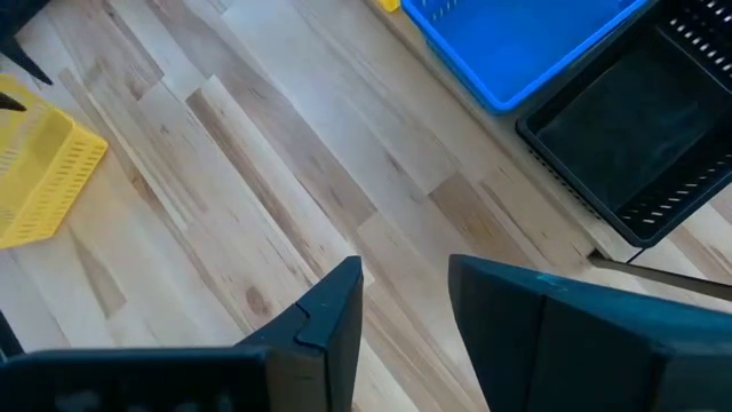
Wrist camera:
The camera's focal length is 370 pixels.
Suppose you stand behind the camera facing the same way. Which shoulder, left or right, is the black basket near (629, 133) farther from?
Left.
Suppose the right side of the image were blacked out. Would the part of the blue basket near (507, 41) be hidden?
Yes.
